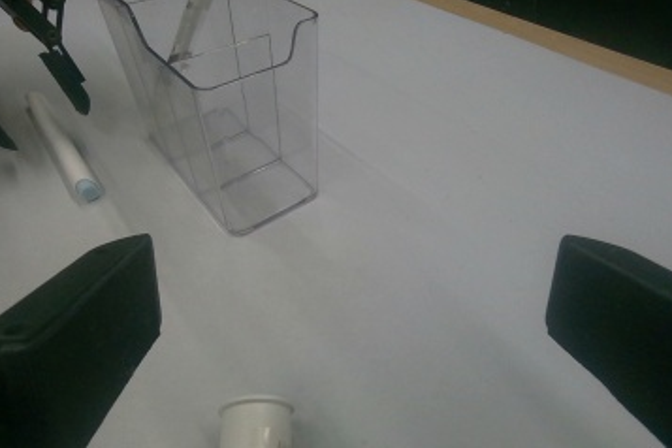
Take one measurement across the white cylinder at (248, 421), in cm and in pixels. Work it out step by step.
True size ≈ 2.4 cm
Opposite edges: (221, 421), (292, 421)
Apparent size = 292 − 221 = 71 px
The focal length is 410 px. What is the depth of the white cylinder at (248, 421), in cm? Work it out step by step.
Depth = focal length × true size / apparent size = 410 × 2.4 / 71 = 13.9 cm
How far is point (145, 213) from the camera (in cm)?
23.5
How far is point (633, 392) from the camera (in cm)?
7.1
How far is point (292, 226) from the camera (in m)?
0.227
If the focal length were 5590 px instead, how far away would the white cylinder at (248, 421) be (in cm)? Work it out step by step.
Depth = focal length × true size / apparent size = 5590 × 2.4 / 71 = 189.0 cm
